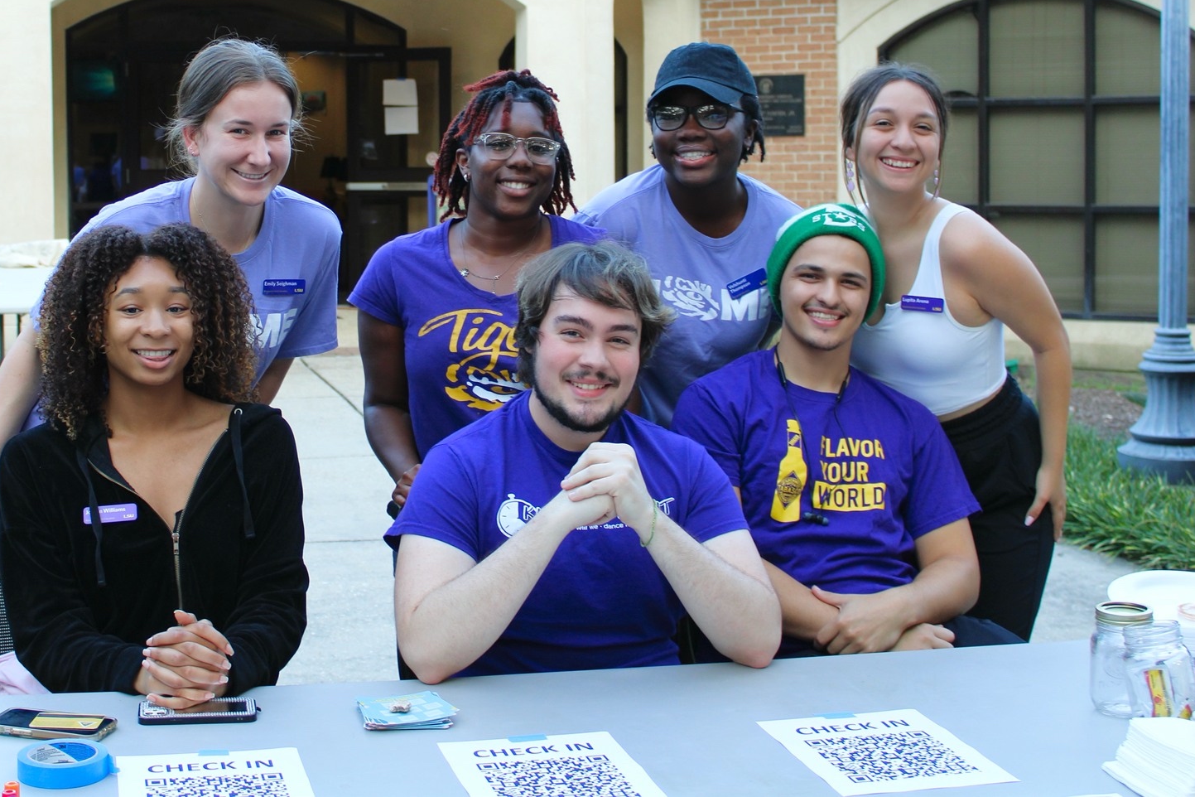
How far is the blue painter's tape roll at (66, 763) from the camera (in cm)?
212.1
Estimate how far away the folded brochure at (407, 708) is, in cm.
235.5
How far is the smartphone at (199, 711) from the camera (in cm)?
239.5
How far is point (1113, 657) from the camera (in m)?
2.371
